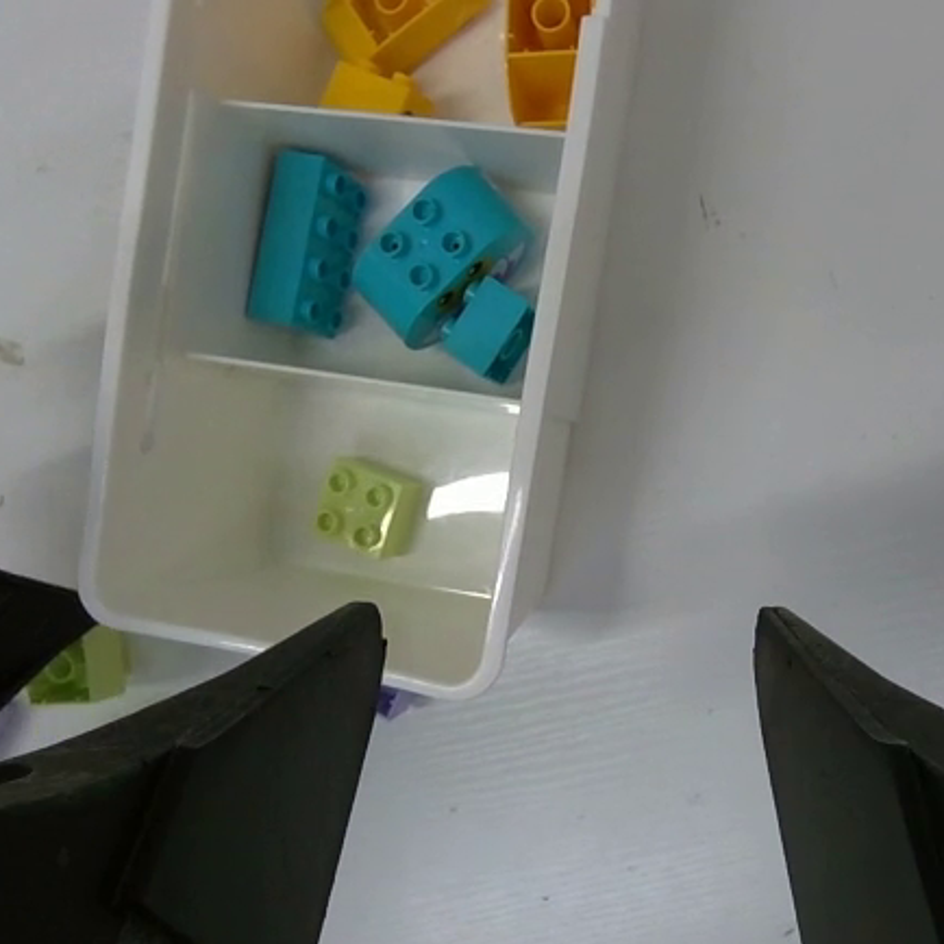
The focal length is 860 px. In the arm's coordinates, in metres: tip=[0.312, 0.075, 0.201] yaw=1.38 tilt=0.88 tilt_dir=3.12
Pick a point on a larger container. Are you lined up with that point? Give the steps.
Larger container: pixel (227, 414)
Where the gripper would land, going straight down: (683, 562)
Offset right in the image ≈ -0.166 m
Offset up in the image ≈ 0.057 m
Image right, in the arm's axes = (cos(yaw), sin(yaw)) = (cos(1.38), sin(1.38)) = (0.190, 0.982)
Image up, in the arm's axes = (-sin(yaw), cos(yaw)) = (-0.982, 0.190)
Move = offset right × image right + offset up × image up = -0.166 × (0.190, 0.982) + 0.057 × (-0.982, 0.190) = (-0.088, -0.152) m
Target = tip + move = (0.312, 0.075) + (-0.088, -0.152) = (0.224, -0.077) m
Length of the move = √((-0.088)² + (-0.152)²) = 0.176 m
Lined up (within 0.02 m)? 0.176 ≥ 0.02, so no
